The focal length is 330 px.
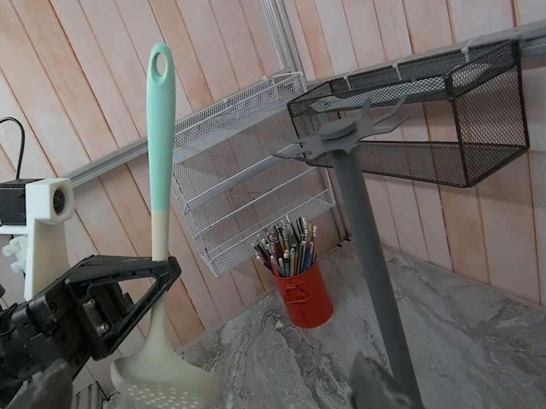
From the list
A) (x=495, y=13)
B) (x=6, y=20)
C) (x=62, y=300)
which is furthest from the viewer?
(x=6, y=20)

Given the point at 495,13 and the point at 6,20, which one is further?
the point at 6,20

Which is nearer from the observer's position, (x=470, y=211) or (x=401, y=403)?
(x=401, y=403)

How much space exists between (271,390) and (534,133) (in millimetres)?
533

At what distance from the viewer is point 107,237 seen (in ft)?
2.172

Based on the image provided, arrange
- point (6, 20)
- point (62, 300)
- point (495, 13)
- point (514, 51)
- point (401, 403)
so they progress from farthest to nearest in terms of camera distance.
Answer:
1. point (6, 20)
2. point (495, 13)
3. point (514, 51)
4. point (62, 300)
5. point (401, 403)

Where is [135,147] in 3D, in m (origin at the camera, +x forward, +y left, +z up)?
(0.642, 0.294, 0.113)

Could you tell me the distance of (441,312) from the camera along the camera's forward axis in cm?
61.6

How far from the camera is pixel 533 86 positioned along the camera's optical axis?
1.592ft

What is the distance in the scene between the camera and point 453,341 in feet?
1.856

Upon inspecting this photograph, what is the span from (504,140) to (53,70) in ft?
2.476

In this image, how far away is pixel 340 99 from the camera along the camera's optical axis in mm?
574

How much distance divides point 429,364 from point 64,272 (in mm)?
527

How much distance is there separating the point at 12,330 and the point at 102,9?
605 millimetres

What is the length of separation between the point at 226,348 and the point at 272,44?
25.78 inches

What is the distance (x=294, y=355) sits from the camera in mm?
628

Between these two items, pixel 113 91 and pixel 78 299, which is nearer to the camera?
pixel 78 299

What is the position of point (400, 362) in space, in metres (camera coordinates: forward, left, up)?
(0.328, -0.112, -0.135)

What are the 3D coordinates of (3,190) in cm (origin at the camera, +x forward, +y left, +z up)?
(21.8, 21.0, 1.0)

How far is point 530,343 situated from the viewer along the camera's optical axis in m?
0.529

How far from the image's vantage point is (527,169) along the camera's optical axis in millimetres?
539

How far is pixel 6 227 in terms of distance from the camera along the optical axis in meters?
0.225

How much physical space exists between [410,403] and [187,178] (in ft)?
2.158
